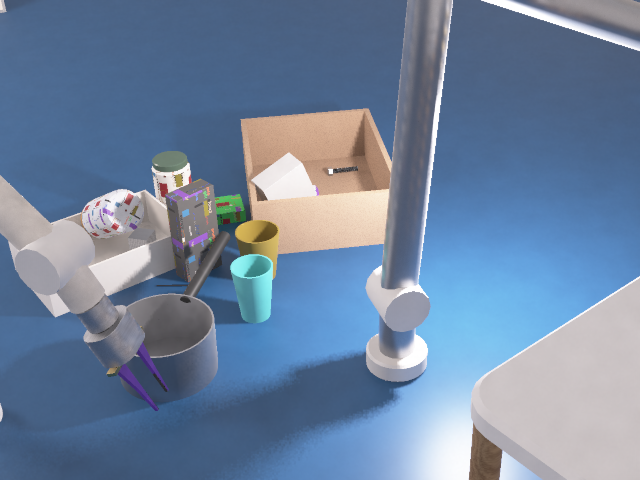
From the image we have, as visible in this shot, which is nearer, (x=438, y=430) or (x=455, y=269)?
(x=438, y=430)

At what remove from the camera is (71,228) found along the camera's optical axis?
3.490ft

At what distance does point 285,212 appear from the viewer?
1739 mm

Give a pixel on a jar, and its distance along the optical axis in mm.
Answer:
(112,214), 1684 mm

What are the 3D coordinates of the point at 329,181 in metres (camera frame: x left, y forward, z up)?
(-0.022, 2.032, 0.134)

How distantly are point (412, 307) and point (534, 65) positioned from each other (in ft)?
4.701

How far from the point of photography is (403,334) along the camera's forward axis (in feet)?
4.678

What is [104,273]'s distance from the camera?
5.449 feet

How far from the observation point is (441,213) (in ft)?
6.237

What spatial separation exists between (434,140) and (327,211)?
515mm

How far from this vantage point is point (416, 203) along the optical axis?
130.1 centimetres

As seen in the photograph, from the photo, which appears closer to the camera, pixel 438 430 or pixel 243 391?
pixel 438 430

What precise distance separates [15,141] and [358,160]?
88.8 centimetres

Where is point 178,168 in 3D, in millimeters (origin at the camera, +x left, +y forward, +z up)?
(288, 1810, 146)

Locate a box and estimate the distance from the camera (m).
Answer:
(192, 226), 1.666 m

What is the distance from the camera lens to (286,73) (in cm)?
260.0

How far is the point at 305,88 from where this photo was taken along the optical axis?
2.501 meters

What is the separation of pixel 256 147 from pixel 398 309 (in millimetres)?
825

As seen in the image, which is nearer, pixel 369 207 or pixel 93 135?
pixel 369 207
